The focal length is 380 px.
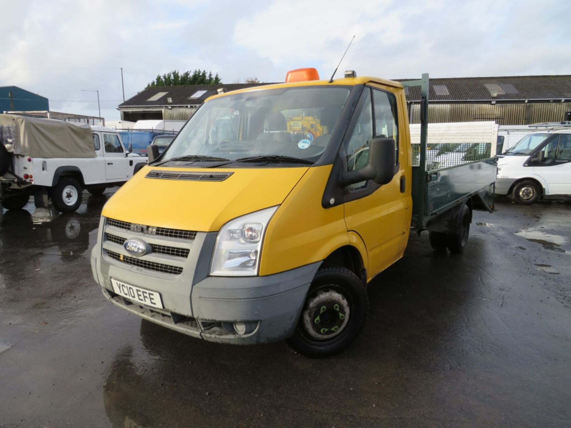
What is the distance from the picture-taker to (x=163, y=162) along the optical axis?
359cm

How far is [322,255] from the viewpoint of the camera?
2.74 m

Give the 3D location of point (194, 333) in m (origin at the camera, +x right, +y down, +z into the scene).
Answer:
(-0.61, 0.80, 2.55)

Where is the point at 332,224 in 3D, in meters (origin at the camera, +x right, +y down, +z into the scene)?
(0.36, 0.08, 2.88)

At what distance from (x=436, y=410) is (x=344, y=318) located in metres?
0.88

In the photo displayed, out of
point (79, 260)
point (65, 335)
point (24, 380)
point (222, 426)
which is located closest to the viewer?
point (222, 426)

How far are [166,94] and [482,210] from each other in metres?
36.3

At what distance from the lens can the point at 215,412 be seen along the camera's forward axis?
2.51 metres

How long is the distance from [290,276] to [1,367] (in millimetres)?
2473

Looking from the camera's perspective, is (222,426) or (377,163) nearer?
(222,426)

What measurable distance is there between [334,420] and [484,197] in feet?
17.7

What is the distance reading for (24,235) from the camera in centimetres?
734

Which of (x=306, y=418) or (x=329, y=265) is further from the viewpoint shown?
(x=329, y=265)

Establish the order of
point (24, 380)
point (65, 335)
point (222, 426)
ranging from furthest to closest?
point (65, 335), point (24, 380), point (222, 426)

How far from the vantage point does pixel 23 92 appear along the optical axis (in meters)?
38.8

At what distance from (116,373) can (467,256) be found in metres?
5.12

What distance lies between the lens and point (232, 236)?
8.04 feet

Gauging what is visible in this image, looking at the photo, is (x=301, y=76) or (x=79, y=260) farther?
(x=79, y=260)

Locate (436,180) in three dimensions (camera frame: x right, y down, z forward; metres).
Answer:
(1.73, -0.39, 4.39)

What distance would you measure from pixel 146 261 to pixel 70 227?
6452 mm

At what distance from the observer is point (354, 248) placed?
3223 mm

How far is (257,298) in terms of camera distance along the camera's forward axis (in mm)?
2404

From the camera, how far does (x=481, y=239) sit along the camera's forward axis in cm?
694
